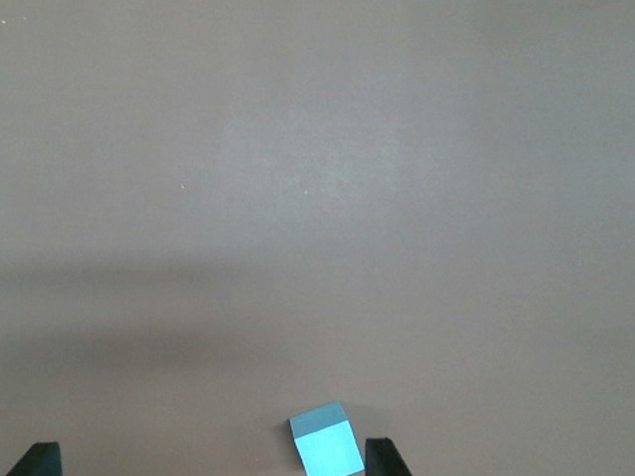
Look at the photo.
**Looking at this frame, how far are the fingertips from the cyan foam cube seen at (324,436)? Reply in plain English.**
The cyan foam cube seen at (324,436) lies roughly 41.1 centimeters from the fingertips.

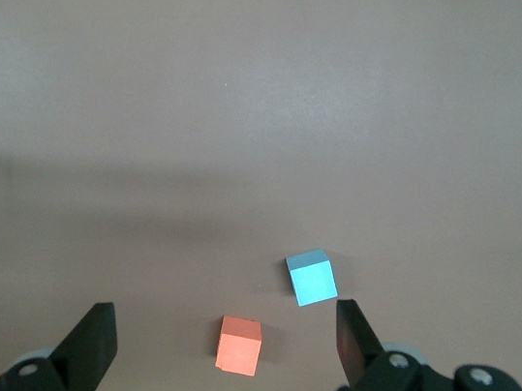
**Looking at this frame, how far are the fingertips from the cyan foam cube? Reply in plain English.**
The cyan foam cube lies roughly 41.6 centimeters from the fingertips.

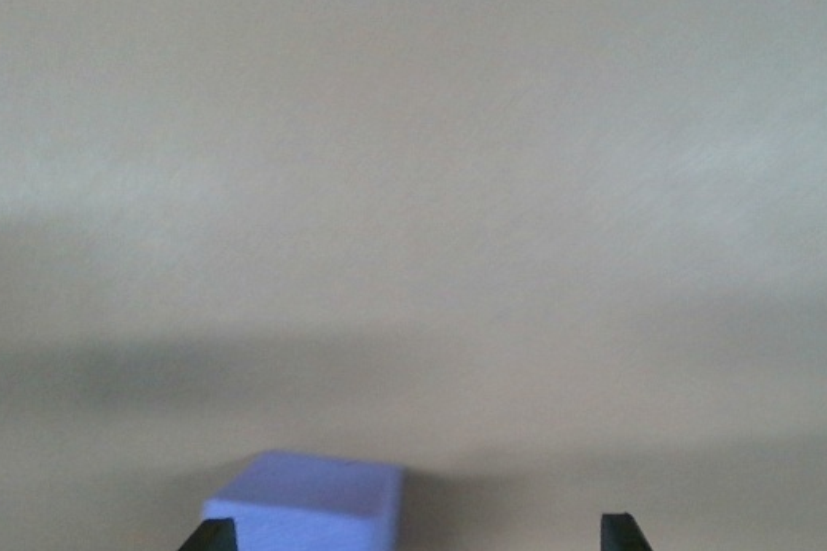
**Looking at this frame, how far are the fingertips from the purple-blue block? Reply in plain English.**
The purple-blue block lies roughly 5.7 centimeters from the fingertips.

